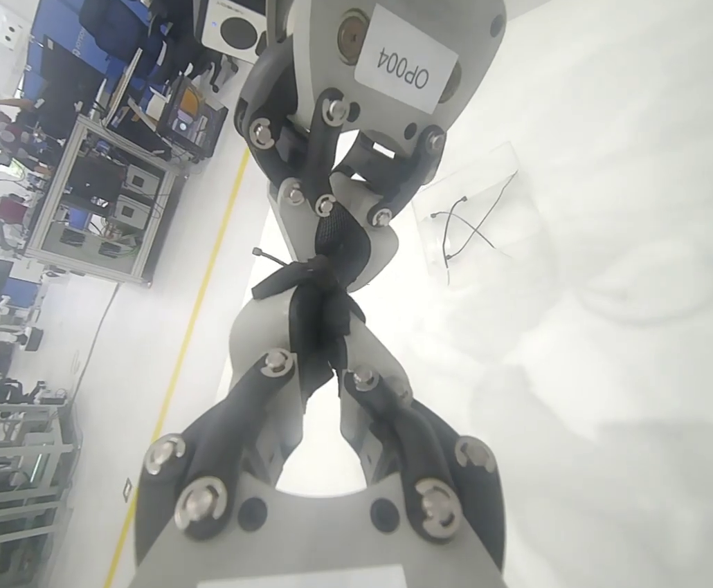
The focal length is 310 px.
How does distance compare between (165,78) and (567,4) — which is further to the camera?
(165,78)

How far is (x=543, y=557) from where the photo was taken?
221mm

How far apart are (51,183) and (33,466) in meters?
2.738

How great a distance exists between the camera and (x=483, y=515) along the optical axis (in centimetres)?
6.6

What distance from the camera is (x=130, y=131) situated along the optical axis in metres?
2.539

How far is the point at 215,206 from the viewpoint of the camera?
2.338 metres

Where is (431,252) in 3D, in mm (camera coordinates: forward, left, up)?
(335, -75, 43)

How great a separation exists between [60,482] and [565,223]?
4.374 m

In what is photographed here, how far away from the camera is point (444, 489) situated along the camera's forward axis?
2.54 inches

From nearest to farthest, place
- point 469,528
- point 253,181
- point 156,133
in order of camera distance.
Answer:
point 469,528 < point 253,181 < point 156,133

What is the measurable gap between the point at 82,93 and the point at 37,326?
4351 mm

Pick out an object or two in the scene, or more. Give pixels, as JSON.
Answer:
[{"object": "clear flat tray", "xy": [477, 211]}, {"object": "thin black zip tie", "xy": [261, 253]}]

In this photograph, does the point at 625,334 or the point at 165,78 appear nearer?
the point at 625,334

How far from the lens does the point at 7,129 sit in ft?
7.436

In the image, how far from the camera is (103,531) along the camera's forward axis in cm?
202.1

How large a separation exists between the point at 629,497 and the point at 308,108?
278 mm

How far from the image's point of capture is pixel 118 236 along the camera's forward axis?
265.5 cm

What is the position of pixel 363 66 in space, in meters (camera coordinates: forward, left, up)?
(0.093, -0.001, 0.067)
